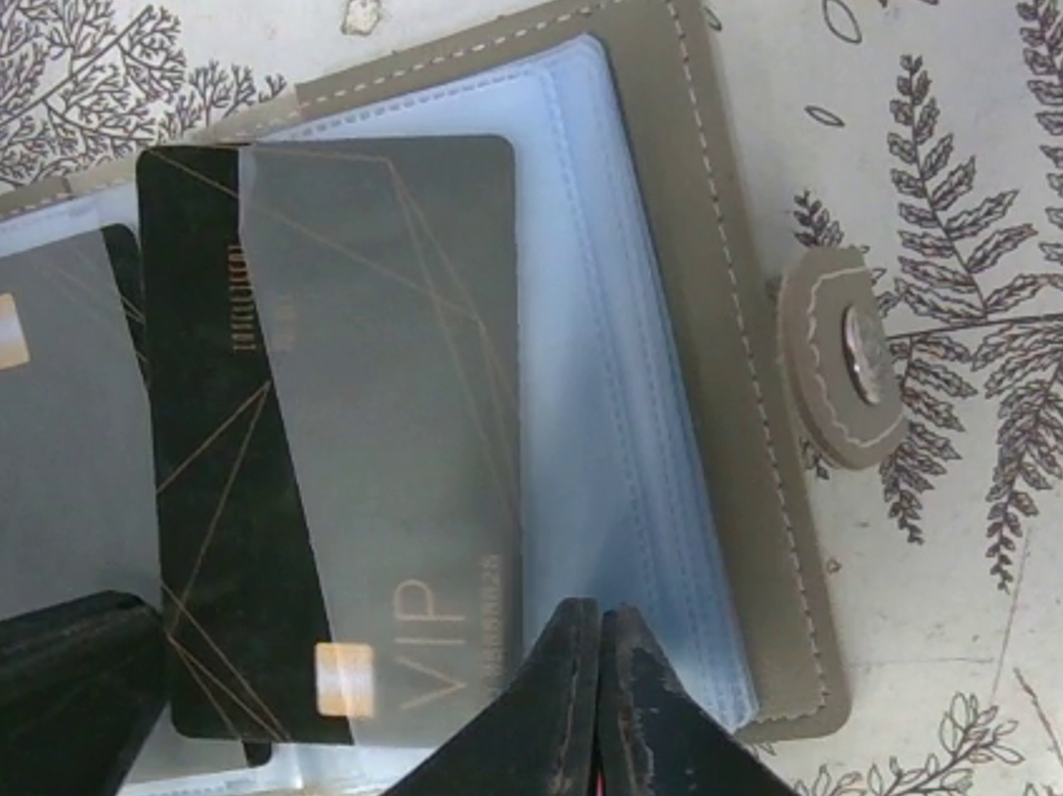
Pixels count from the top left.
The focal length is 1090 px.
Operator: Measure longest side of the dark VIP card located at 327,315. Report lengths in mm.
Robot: ~83mm.
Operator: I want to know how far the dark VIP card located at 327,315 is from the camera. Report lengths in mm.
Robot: ~147mm.
